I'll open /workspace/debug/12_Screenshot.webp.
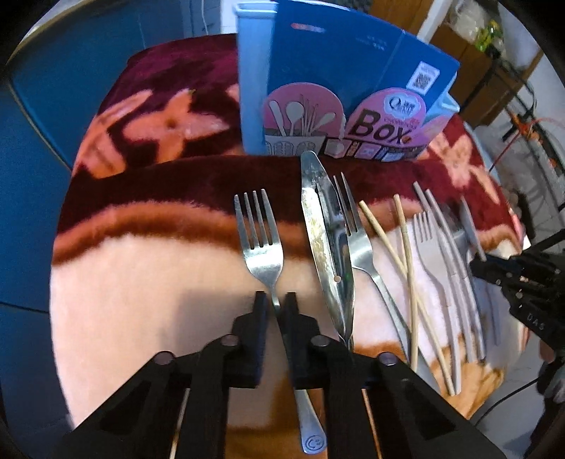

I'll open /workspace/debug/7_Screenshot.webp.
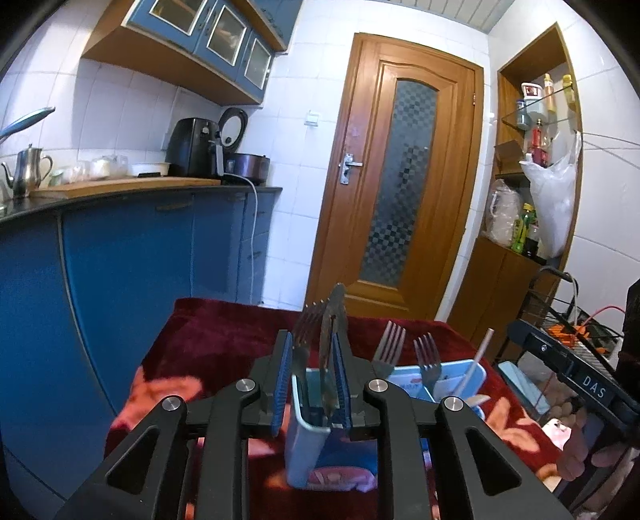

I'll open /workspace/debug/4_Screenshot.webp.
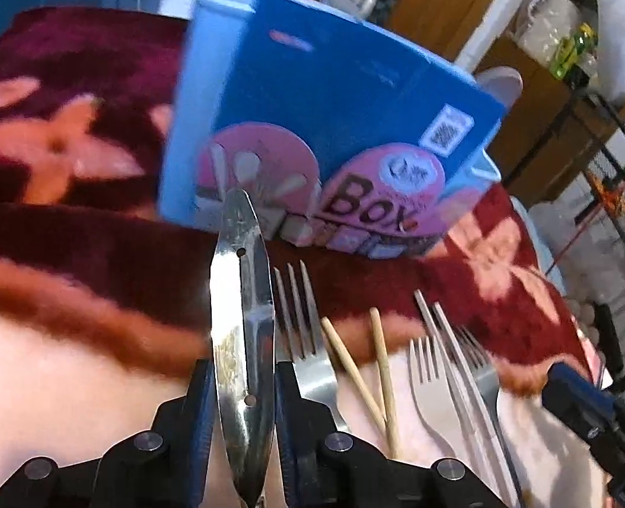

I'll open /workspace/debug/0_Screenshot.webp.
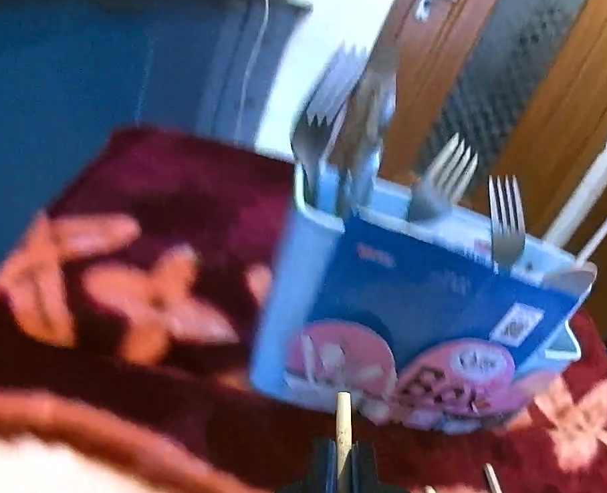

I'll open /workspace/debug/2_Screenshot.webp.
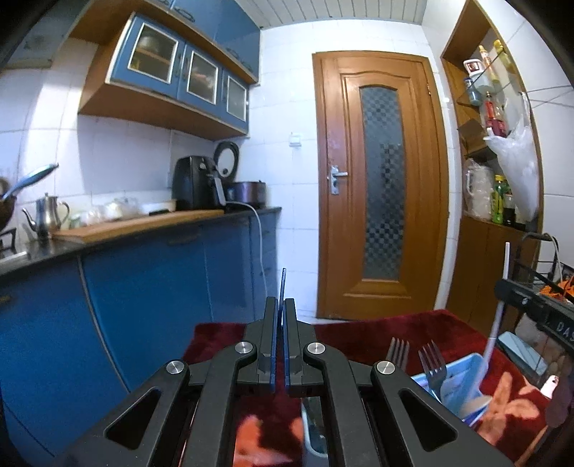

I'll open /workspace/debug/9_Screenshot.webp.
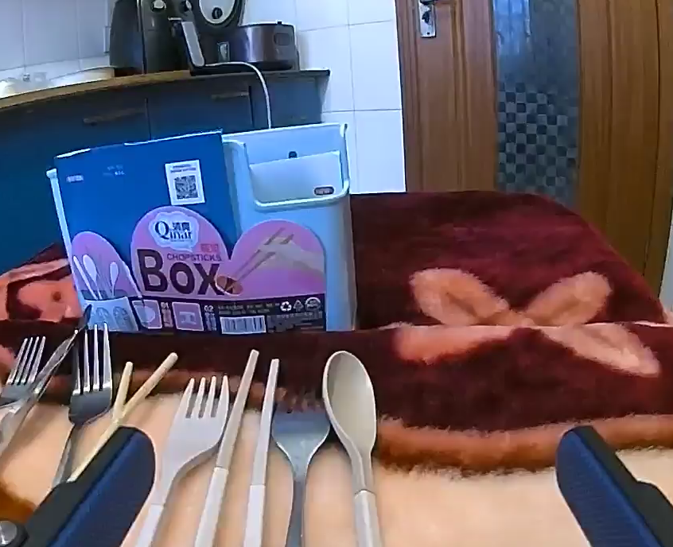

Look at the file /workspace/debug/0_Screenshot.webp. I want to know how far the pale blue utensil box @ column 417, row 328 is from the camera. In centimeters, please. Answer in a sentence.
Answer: Seen from the camera, the pale blue utensil box @ column 417, row 328 lies at a depth of 18 centimeters.
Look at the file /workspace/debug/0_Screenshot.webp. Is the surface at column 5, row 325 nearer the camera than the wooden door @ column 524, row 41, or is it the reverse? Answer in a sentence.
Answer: For the surface at column 5, row 325 versus the wooden door @ column 524, row 41, closer to the camera is the surface at column 5, row 325.
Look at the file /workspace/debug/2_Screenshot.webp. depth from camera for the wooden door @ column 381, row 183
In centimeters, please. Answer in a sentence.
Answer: Relative to the camera, the wooden door @ column 381, row 183 sits at a depth of 123 centimeters.
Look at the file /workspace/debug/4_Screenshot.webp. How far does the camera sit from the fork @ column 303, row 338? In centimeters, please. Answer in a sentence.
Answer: The distance between the lens and the fork @ column 303, row 338 is 16 centimeters.
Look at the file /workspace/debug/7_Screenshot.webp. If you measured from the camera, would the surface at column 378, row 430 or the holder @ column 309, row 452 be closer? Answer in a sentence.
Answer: Between the surface at column 378, row 430 and the holder @ column 309, row 452, the one more in the foreground is the surface at column 378, row 430.
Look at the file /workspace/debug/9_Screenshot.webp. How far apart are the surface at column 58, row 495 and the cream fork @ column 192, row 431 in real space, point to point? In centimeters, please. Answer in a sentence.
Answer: The segment joining the surface at column 58, row 495 and the cream fork @ column 192, row 431 has a length of 13 centimeters.
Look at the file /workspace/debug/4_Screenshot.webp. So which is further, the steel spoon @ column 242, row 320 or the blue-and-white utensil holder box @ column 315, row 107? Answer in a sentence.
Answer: Between the steel spoon @ column 242, row 320 and the blue-and-white utensil holder box @ column 315, row 107, the greater distance from the camera belongs to the blue-and-white utensil holder box.
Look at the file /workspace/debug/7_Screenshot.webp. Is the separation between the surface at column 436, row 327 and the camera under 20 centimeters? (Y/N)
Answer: N
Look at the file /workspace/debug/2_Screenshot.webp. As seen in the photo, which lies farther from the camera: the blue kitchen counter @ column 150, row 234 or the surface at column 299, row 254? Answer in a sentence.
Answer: Looking at the blue kitchen counter @ column 150, row 234 and the surface at column 299, row 254, the one further back is the surface at column 299, row 254.
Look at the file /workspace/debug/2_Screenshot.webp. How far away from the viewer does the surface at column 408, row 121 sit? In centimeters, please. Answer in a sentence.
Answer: The depth of the surface at column 408, row 121 is 108 centimeters.
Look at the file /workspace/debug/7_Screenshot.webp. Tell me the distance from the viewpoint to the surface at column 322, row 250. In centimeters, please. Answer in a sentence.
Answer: The depth of the surface at column 322, row 250 is 147 centimeters.
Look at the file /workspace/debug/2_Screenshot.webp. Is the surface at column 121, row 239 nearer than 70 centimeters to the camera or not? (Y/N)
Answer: Y
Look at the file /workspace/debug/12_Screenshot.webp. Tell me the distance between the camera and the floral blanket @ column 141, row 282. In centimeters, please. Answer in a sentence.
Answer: The image puts the floral blanket @ column 141, row 282 at a depth of 12 centimeters.
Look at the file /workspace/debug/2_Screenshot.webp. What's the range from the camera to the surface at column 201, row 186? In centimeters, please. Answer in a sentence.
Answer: The surface at column 201, row 186 lies at roughly 100 centimeters from the camera.
